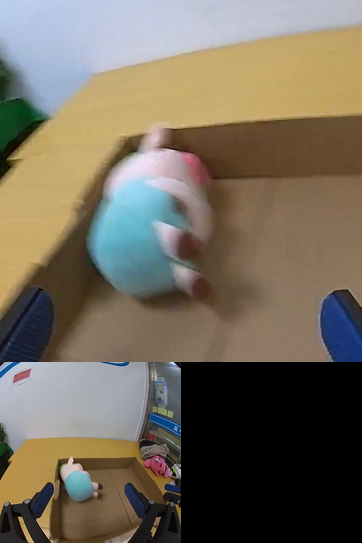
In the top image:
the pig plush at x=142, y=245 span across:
11.4 centimetres.
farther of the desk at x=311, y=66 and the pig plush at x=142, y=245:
The desk.
